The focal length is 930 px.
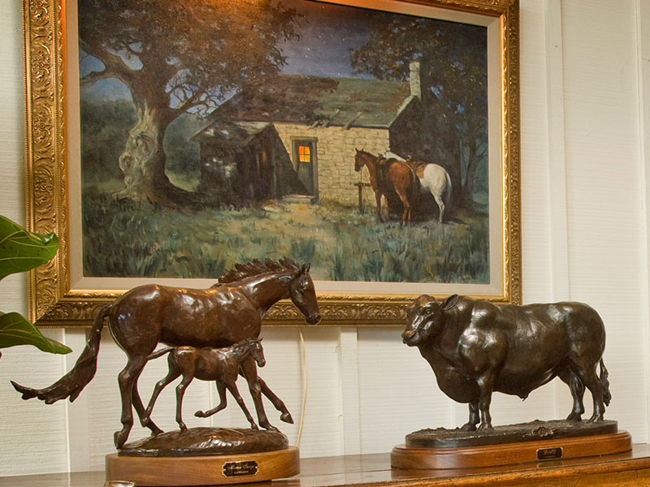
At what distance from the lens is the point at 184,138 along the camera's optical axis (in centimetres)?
275

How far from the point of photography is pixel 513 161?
324cm

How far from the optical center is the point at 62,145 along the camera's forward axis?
257cm

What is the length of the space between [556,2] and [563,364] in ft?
4.83

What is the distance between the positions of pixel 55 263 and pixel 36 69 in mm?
539

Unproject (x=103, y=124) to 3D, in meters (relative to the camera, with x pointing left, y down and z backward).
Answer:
(0.63, -0.34, -2.65)

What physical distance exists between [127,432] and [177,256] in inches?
28.7

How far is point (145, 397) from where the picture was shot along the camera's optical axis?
2699mm

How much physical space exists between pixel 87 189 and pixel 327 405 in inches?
39.1

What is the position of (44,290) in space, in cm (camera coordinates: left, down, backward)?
(76, 13, -252)

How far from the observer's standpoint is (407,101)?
3096mm

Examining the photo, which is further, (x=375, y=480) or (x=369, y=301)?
(x=369, y=301)

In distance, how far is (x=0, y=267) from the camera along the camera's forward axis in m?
2.16

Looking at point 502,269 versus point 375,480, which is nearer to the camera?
point 375,480

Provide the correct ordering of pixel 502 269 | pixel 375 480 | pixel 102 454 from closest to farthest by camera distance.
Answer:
pixel 375 480, pixel 102 454, pixel 502 269

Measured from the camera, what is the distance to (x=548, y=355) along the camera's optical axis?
2.53 m

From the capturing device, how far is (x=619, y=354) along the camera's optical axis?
3.41 metres

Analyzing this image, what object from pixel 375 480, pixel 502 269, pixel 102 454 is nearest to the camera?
pixel 375 480

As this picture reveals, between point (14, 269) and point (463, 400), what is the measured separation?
1.20m

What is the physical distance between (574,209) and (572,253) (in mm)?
163

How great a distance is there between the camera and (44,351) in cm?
219

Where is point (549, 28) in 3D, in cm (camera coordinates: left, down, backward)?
(-82, -79, -338)

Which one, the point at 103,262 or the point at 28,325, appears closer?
the point at 28,325
